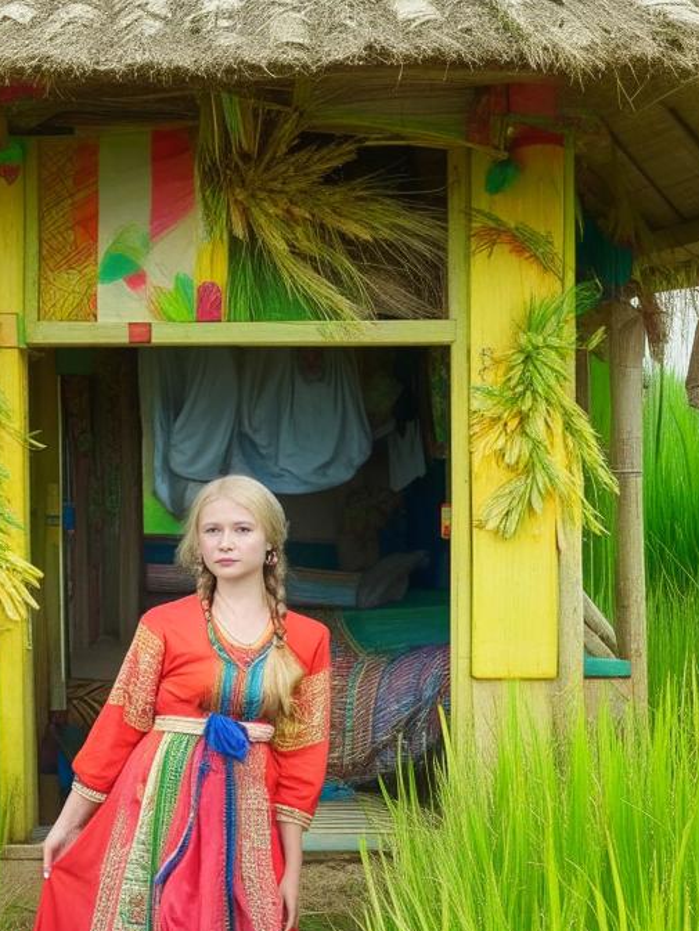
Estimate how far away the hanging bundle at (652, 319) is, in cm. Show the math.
Opposite edges: (644, 288), (661, 364)
Physical size ≈ 32.8 cm
Apparent size = √((661 − 644)² + (364 − 288)²) = 78 px
Focal length ≈ 1650 px
Distance from the camera = focal length × physical size ÷ apparent size = 1650 × 32.8 ÷ 78 = 693.8 cm
